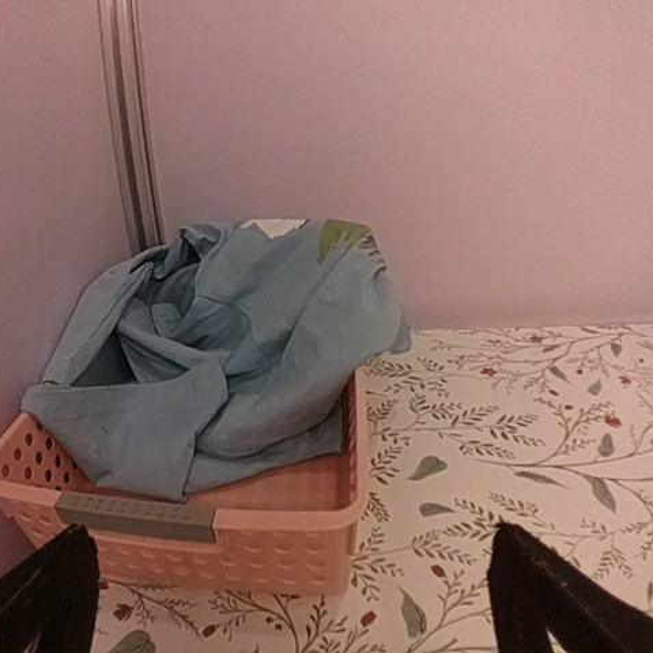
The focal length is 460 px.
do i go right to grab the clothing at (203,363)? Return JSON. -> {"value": false}
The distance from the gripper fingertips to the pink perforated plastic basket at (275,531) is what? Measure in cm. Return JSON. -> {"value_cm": 9.1}
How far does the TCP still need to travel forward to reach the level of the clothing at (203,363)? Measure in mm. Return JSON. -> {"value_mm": 236}
